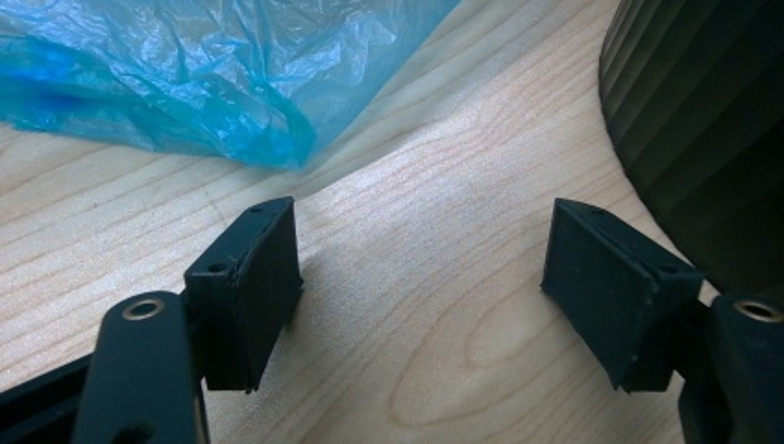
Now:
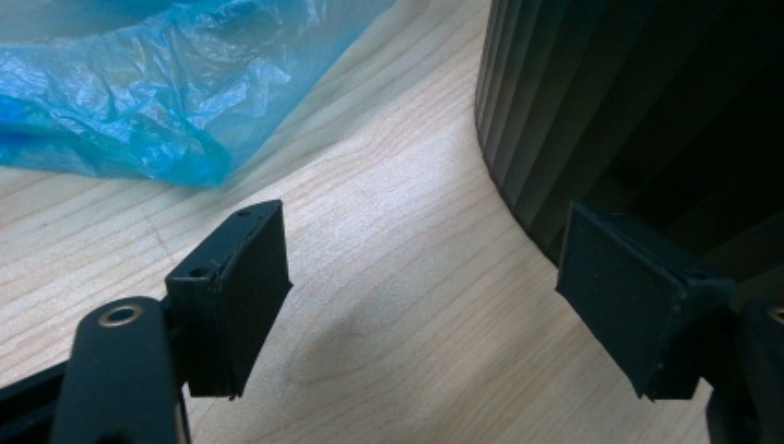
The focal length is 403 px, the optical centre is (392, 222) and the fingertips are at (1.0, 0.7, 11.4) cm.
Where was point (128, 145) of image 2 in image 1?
[202, 113]
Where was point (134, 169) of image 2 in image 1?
[200, 143]
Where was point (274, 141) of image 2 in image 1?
[362, 117]
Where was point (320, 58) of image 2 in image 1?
[428, 15]
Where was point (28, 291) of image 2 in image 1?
[77, 285]
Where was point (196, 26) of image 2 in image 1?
out of view
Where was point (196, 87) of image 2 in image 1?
[281, 45]
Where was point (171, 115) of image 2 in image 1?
[252, 78]
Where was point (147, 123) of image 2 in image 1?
[223, 87]
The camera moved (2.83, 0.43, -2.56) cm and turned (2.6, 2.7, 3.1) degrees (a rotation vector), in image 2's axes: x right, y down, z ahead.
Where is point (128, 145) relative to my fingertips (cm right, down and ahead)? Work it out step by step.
In image 1: (202, 113)
Lens distortion: small
Without the rotation = (202, 113) rotated by (-2.6, -2.7, -3.1) degrees = (175, 141)
Parallax in x = 175 - 128 = 47 px
Pixels from centre = 175 - 392 = -217 px
Depth = (focal length × move right - pixels from centre × move ahead) / parallax = (403 × 2.83 - (-217) × (-2.56)) / 47 = (1140.49 - 555.52) / 47 = 584.97 / 47 = 12.4 cm
Right of the camera = (x - centre x) × depth / focal length = (128 - 392) × 12.4 / 403 = -8.1 cm
Down from the camera = (y - centre y) × depth / focal length = (145 - 222) × 12.4 / 403 = -2.4 cm
Offset = (right, down, depth) - fingertips = (-8.1, -2.4, 12.4) - (1.0, 0.7, 11.4) = (-9.1, -3.1, 1.0) cm
Would the fingertips close on that exact spot? no
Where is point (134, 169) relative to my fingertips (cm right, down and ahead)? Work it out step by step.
In image 1: (200, 143)
Lens distortion: small
Without the rotation = (200, 143) rotated by (-2.6, -2.7, -3.1) degrees = (174, 171)
Parallax in x = 174 - 134 = 40 px
Pixels from centre = 174 - 392 = -218 px
Depth = (focal length × move right - pixels from centre × move ahead) / parallax = (403 × 2.83 - (-218) × (-2.56)) / 40 = (1140.49 - 558.08) / 40 = 582.41 / 40 = 14.6 cm
Right of the camera ≈ -9.5 cm
Down from the camera ≈ -1.9 cm
Offset = (right, down, depth) - fingertips = (-9.5, -1.9, 14.6) - (1.0, 0.7, 11.4) = (-10.5, -2.6, 3.2) cm
Would the fingertips close on that exact spot? no
